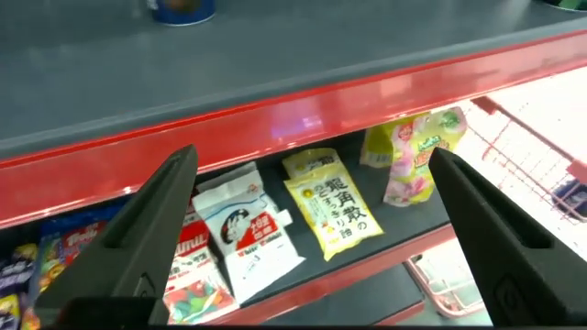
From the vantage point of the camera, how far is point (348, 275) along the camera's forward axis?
0.567 m

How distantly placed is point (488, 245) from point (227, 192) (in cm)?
53.0

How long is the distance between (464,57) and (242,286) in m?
0.456

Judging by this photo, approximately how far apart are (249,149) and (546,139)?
0.545 meters

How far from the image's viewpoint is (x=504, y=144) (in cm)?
59.7

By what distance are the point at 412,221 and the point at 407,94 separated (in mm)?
441

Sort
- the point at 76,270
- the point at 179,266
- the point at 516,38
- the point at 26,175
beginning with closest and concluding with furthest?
the point at 76,270 → the point at 26,175 → the point at 516,38 → the point at 179,266

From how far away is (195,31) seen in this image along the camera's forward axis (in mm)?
278

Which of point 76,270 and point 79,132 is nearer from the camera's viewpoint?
point 76,270

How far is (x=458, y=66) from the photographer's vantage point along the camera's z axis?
0.825 feet

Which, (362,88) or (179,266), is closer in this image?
(362,88)

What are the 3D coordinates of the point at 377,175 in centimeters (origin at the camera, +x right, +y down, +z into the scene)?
(19.5, 1.0, 69.1)

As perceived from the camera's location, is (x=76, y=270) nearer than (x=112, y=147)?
Yes

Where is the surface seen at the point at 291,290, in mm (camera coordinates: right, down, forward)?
(-2, 209, 530)

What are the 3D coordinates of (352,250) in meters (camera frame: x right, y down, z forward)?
(0.115, 0.152, 0.575)

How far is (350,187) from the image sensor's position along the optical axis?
0.638 metres

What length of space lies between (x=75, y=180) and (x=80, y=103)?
55mm

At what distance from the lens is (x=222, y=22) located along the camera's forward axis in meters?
0.290

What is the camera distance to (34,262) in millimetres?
532

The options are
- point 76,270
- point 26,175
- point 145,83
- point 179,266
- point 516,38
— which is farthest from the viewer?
point 179,266

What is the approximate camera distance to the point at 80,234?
1.805 ft

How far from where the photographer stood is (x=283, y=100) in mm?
212

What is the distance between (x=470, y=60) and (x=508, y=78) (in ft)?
0.191
